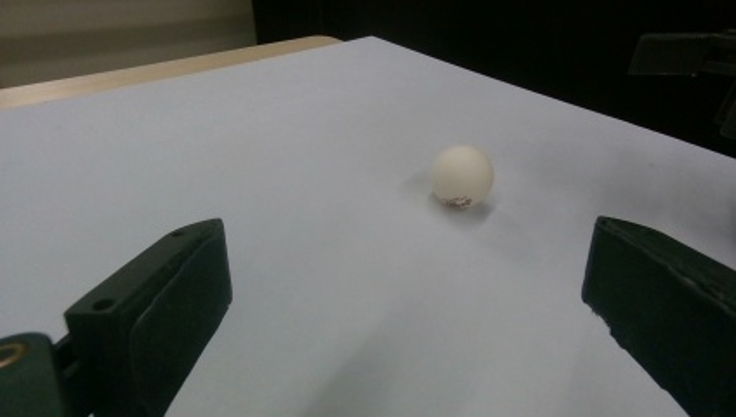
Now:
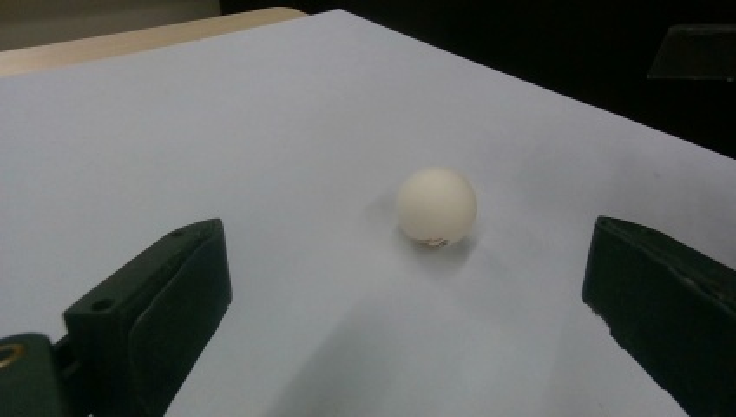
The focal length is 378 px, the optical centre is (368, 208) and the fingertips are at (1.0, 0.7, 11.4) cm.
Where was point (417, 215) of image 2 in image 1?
[447, 178]
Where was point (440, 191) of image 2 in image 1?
[464, 160]
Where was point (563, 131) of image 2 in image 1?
[567, 130]
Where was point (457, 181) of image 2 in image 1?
[479, 154]
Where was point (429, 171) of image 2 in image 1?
[456, 147]
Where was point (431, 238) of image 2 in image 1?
[458, 197]
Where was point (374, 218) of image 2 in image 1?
[409, 188]
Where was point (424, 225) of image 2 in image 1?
[452, 185]
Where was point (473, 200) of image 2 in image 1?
[491, 172]
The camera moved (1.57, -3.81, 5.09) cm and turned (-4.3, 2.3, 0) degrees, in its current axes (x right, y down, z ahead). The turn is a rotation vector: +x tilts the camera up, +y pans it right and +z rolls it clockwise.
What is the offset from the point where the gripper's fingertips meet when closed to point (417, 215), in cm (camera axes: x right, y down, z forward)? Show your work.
Match in image 1: (447, 178)
Lens distortion: small
Without the rotation = (447, 178) rotated by (4.3, -2.3, 0) degrees = (432, 150)
Shift in y = 150 - 215 = -65 px
Pixels from centre = 150 - 208 = -58 px
Depth = (focal length * move down - pixels from centre * move ahead) / shift = (378 * (-3.81) - (-58) * 5.09) / (-65) = (-1440.18 - (-295.22)) / (-65) = -1144.96 / (-65) = 17.6 cm
Right of the camera = (x - centre x) * depth / focal length = (417 - 368) * 17.6 / 378 = 2.3 cm
Down from the camera = (y - centre y) * depth / focal length = (215 - 208) * 17.6 / 378 = 0.3 cm
From the fingertips = (right, down, depth) - fingertips = (2.3, 0.3, 17.6) - (1.0, 0.7, 11.4) = (1.3, -0.4, 6.2) cm
Is that point where the fingertips would close? no
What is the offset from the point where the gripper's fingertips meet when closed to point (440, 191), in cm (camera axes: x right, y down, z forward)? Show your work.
Match in image 1: (464, 160)
Lens distortion: small
Without the rotation = (464, 160) rotated by (4.3, -2.3, 0) degrees = (449, 131)
Shift in y = 131 - 191 = -60 px
Pixels from centre = 131 - 208 = -77 px
Depth = (focal length * move down - pixels from centre * move ahead) / shift = (378 * (-3.81) - (-77) * 5.09) / (-60) = (-1440.18 - (-391.93)) / (-60) = -1048.25 / (-60) = 17.5 cm
Right of the camera = (x - centre x) * depth / focal length = (440 - 368) * 17.5 / 378 = 3.3 cm
Down from the camera = (y - centre y) * depth / focal length = (191 - 208) * 17.5 / 378 = -0.8 cm
From the fingertips = (right, down, depth) - fingertips = (3.3, -0.8, 17.5) - (1.0, 0.7, 11.4) = (2.3, -1.5, 6.1) cm
Is that point where the fingertips would close? no
